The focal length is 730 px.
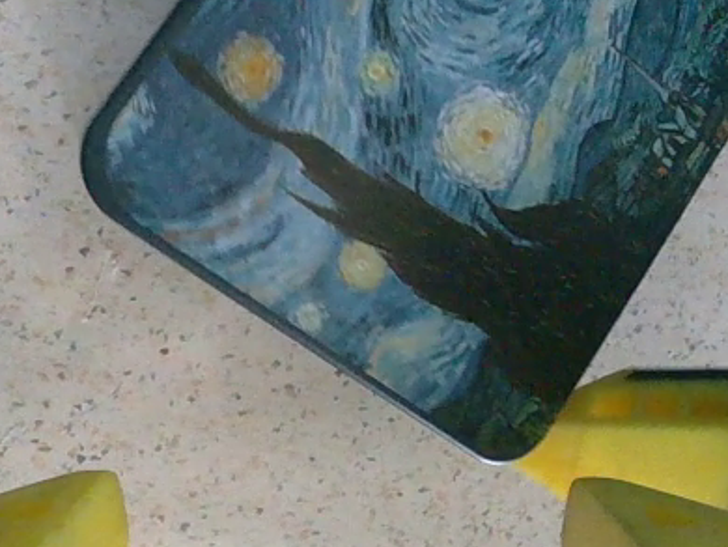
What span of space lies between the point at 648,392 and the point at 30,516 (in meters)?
0.15

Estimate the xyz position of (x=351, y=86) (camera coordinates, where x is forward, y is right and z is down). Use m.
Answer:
(0.150, -0.003, -0.039)

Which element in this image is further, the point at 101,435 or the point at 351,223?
the point at 101,435

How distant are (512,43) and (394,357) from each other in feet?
0.25

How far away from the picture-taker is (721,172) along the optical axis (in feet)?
0.95

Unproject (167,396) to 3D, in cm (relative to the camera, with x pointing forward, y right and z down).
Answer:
(22.2, -6.1, 3.8)

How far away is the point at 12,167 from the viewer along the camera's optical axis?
19.7cm

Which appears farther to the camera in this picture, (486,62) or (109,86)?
(109,86)

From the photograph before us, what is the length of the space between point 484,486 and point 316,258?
0.15 meters

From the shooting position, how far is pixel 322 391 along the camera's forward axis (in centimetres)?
24.1

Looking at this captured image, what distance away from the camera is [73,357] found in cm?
21.0

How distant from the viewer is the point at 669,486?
0.18 meters

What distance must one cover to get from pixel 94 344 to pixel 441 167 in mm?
118

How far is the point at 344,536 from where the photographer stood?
0.825 feet

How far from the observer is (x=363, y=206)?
15.5 centimetres

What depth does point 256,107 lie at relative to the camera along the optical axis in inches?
5.65

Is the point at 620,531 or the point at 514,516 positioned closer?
the point at 620,531
